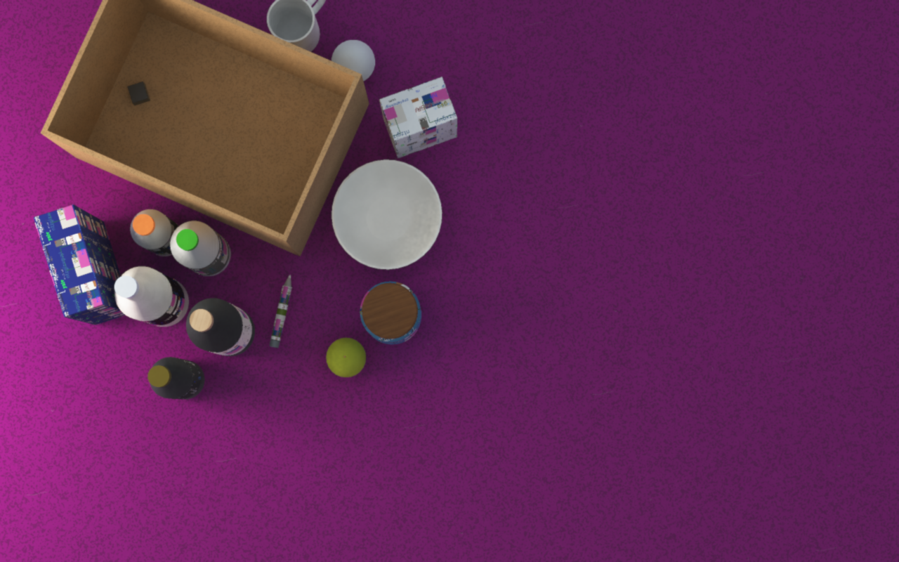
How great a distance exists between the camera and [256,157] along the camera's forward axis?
8.299ft

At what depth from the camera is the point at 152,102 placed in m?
2.536

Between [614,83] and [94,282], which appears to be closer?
[94,282]

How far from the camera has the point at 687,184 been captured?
8.299 ft

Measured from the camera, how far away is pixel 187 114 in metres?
2.535

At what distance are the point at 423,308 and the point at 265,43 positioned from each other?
0.467 m

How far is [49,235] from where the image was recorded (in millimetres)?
2314

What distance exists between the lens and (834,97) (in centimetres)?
254.1

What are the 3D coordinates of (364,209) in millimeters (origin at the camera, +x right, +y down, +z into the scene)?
(-130, -110, 2521)

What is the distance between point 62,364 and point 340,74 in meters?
0.629

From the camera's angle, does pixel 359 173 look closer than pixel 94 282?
No

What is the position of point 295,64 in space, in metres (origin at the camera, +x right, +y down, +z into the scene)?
(-0.229, -0.322, 2.434)

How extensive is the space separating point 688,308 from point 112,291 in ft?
2.850

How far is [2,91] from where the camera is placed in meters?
2.541

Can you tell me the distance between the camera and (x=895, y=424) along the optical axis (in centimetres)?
250.0

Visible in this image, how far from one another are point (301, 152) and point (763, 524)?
90.6 cm
